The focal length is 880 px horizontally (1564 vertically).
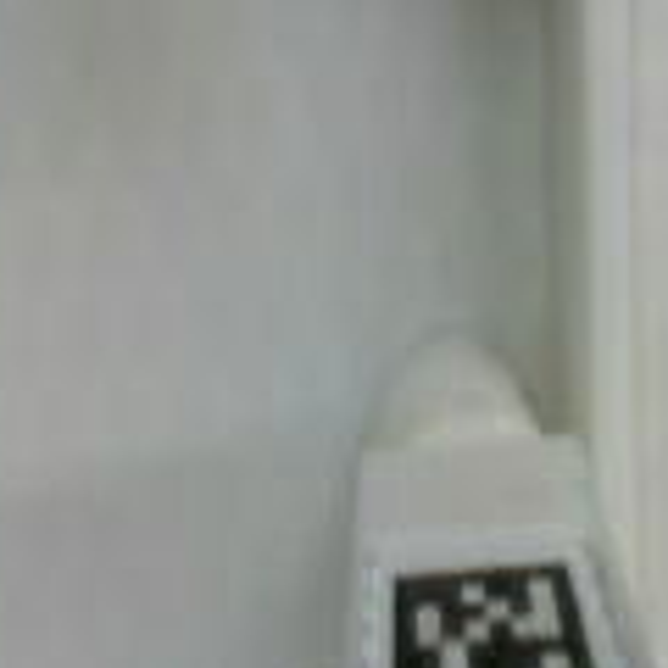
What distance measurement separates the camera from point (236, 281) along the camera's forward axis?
5.79 inches

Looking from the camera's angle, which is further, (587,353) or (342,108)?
(342,108)

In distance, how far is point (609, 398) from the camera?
0.12 m

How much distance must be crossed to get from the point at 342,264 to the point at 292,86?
18 millimetres

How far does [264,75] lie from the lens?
143 mm

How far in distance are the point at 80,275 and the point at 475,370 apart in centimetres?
6.4

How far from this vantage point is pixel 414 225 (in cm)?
14.5

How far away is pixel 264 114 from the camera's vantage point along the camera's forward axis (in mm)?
144

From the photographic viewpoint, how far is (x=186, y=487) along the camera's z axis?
0.15 m

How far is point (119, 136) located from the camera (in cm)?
14.5

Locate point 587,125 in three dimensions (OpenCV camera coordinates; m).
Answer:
(0.035, -0.016, 0.117)

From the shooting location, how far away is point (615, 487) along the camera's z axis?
12.3 cm

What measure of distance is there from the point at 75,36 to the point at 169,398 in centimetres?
3.5

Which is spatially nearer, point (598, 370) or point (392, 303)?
point (598, 370)

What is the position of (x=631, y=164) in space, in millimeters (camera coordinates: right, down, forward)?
(41, -13, 117)

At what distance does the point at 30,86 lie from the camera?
0.473 ft

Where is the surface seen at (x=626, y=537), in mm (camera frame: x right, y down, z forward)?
(42, 17, 123)

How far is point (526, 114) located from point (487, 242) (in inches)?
0.53

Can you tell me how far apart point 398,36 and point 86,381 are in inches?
2.34

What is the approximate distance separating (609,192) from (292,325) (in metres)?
0.06
